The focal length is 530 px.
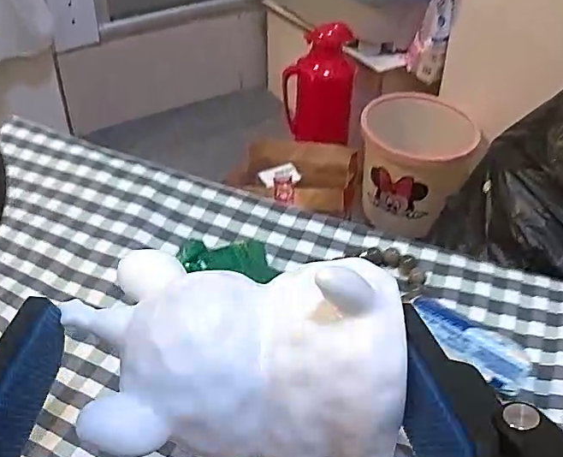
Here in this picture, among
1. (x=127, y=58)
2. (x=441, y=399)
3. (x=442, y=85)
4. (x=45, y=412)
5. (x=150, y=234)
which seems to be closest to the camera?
(x=441, y=399)

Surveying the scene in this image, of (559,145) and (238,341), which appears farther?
(559,145)

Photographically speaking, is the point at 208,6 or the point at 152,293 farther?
the point at 208,6

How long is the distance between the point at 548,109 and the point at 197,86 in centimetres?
97.7

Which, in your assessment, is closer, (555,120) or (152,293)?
(152,293)

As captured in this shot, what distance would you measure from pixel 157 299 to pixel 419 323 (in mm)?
56

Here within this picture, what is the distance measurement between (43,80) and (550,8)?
1.108m

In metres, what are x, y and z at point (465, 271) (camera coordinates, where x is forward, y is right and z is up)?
(0.330, 0.120, -0.030)

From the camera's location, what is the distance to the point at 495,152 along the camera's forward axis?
0.799 meters

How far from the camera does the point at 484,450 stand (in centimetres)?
7.3

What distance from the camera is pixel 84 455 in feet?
0.766

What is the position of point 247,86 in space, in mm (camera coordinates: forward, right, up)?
(1503, -95, 414)

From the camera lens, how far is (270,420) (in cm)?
9.8

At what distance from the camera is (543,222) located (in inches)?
27.88

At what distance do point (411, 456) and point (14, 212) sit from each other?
31.4 centimetres

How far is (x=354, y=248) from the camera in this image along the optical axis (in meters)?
0.352

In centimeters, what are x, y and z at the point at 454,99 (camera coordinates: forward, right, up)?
(102.0, 35.9, 25.3)

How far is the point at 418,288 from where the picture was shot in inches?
12.48

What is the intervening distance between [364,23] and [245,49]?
1.581 feet

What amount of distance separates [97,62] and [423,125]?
806 mm

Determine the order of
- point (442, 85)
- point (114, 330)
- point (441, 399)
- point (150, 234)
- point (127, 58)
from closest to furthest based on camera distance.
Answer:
1. point (441, 399)
2. point (114, 330)
3. point (150, 234)
4. point (442, 85)
5. point (127, 58)

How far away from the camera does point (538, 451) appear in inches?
2.79

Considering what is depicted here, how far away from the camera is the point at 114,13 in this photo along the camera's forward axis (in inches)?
46.75
